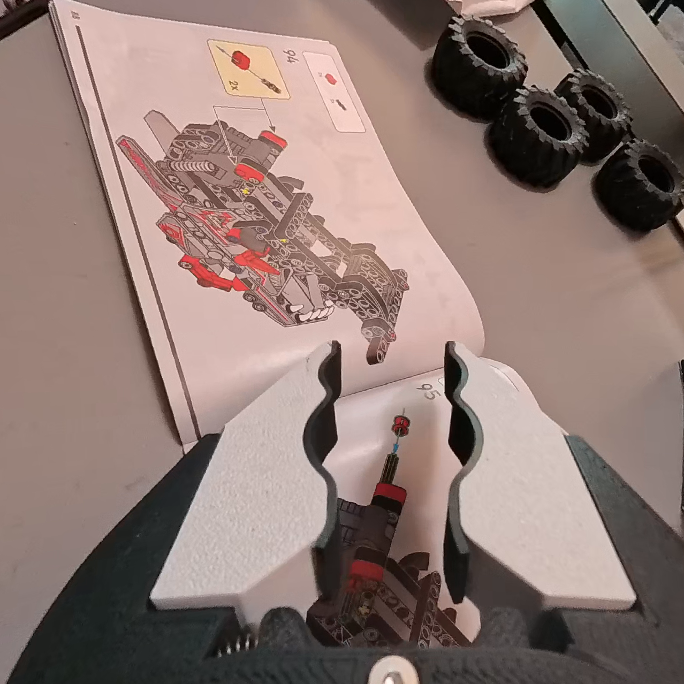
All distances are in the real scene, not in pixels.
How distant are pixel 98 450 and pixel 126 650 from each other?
93 mm

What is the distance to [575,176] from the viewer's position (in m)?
0.273

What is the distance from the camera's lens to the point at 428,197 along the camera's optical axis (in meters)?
0.226

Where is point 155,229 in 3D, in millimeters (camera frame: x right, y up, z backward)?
(-65, 40, -172)

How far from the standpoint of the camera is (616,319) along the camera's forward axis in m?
0.225

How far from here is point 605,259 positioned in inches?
9.67

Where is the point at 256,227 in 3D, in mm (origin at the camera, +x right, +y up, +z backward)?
(-32, 45, -185)

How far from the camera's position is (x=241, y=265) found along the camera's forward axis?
173 millimetres

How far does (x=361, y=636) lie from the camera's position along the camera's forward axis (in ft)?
0.400

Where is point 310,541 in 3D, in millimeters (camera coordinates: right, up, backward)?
(-4, -33, -68)

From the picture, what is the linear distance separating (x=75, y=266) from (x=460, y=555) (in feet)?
0.517

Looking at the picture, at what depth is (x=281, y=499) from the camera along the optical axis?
0.252ft

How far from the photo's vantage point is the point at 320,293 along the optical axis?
6.82 inches

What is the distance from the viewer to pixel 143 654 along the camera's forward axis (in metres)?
0.056
